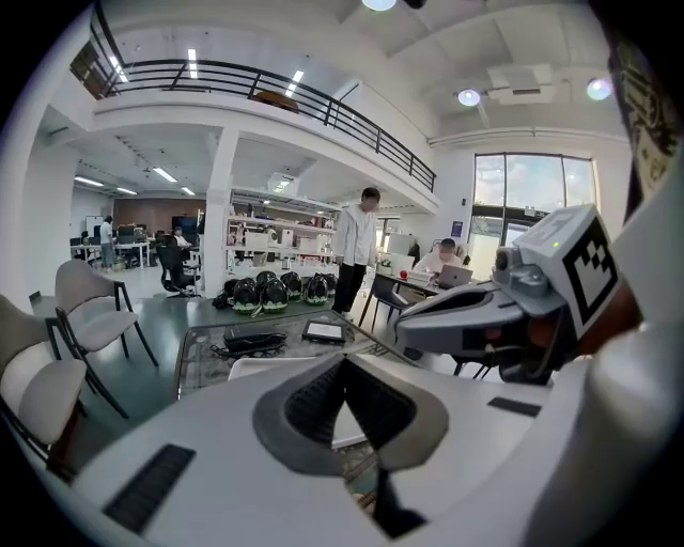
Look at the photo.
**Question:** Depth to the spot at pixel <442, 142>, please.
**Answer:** 367 centimetres

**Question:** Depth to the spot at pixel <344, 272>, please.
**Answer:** 192 centimetres

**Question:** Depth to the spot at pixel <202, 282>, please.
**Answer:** 220 centimetres

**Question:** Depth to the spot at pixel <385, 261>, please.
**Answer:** 156 centimetres

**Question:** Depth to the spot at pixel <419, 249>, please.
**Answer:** 482 centimetres

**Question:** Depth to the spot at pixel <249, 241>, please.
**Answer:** 207 centimetres

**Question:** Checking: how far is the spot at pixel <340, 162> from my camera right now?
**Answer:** 242 centimetres

